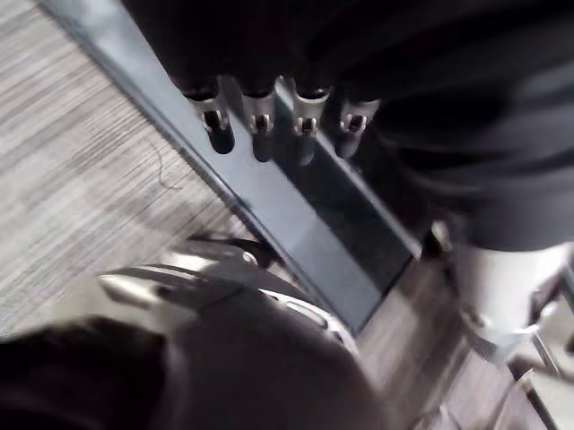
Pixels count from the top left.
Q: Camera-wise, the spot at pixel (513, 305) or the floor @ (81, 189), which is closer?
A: The spot at pixel (513, 305).
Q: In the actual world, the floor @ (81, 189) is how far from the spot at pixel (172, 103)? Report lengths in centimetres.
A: ~25.0 centimetres.
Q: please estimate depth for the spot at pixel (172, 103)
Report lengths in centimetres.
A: ~45.7 centimetres.
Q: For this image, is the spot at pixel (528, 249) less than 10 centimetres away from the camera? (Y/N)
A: N.
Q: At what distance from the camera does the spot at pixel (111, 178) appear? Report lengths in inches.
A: ~21.2 inches.
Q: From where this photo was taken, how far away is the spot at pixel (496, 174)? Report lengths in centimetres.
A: ~8.0 centimetres.
